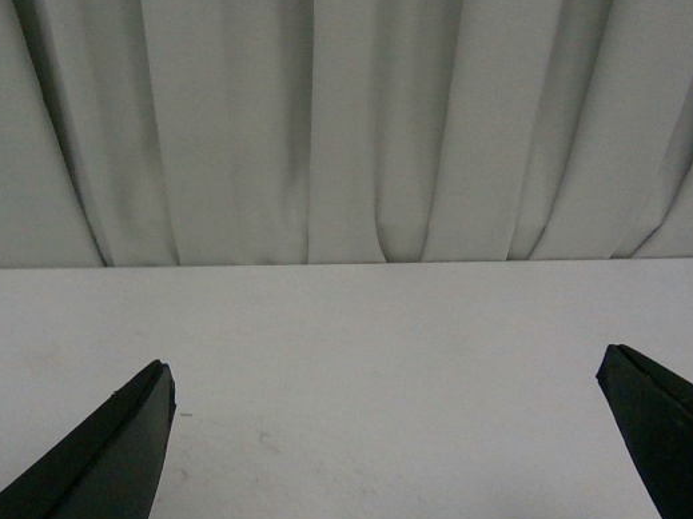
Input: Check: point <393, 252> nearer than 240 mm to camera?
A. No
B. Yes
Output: A
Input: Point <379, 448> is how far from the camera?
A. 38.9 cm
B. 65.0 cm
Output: A
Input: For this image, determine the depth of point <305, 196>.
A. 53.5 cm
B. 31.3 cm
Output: A
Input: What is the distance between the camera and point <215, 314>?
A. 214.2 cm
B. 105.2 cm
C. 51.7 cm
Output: C
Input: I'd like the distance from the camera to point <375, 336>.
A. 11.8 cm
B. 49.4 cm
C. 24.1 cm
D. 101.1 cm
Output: B
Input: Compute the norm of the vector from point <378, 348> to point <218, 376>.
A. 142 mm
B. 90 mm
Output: A
